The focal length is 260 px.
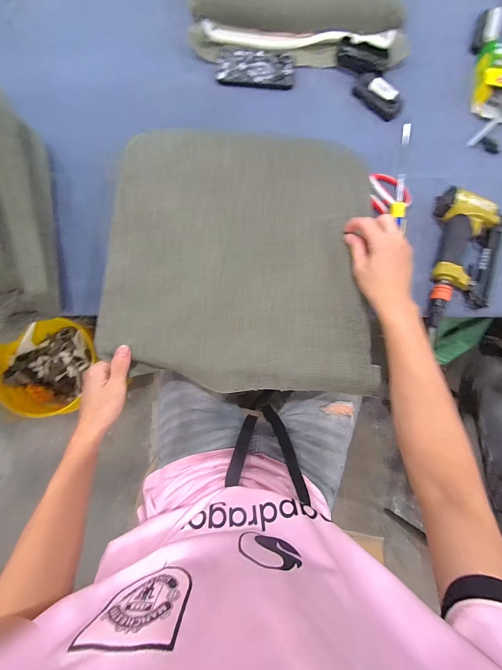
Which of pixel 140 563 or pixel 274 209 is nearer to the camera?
pixel 140 563

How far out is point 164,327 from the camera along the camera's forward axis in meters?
0.394

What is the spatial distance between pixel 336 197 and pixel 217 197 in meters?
0.203

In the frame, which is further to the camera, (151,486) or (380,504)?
(380,504)

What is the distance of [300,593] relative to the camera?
8.73 inches

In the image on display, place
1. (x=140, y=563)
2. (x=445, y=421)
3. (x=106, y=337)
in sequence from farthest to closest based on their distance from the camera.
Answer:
(x=106, y=337) > (x=445, y=421) > (x=140, y=563)

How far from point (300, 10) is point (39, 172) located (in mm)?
628

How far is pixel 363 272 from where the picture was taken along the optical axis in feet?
1.274

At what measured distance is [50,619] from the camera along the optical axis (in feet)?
0.646

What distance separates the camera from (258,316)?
15.80 inches

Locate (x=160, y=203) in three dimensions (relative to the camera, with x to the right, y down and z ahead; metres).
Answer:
(-0.150, -0.216, 0.423)

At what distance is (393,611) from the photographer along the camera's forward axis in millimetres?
233

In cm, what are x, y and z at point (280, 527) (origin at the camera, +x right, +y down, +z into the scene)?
(3.8, 24.1, 32.2)

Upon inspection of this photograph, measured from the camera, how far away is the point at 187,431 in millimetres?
497

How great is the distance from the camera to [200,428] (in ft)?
1.640

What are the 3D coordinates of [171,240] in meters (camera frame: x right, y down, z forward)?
(-0.128, -0.152, 0.414)

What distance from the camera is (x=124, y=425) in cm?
110.7

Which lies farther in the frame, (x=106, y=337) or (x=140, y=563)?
(x=106, y=337)

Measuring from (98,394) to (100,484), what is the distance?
3.042 ft

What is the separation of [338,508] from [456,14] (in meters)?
1.561

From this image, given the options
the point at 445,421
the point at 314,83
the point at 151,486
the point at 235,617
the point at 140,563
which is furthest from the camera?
the point at 314,83

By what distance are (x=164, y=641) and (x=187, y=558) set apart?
0.273ft

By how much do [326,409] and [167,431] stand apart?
319mm
